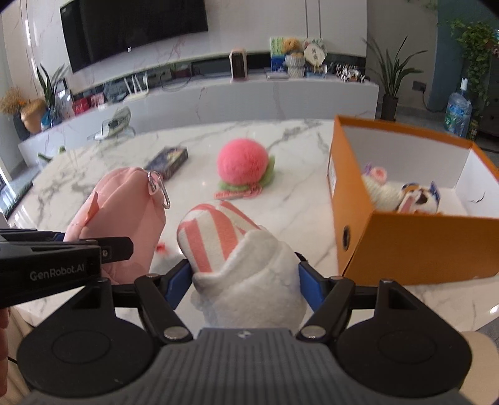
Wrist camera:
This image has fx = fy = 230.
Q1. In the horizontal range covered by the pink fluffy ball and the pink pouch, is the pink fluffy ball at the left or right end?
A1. Right.

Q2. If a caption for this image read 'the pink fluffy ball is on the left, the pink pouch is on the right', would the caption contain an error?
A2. Yes.

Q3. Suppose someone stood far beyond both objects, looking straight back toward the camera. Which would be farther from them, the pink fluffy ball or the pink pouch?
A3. The pink pouch.

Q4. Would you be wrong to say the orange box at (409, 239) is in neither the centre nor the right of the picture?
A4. Yes.

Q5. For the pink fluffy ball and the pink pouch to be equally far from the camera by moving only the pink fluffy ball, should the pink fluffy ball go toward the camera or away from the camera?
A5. Toward the camera.

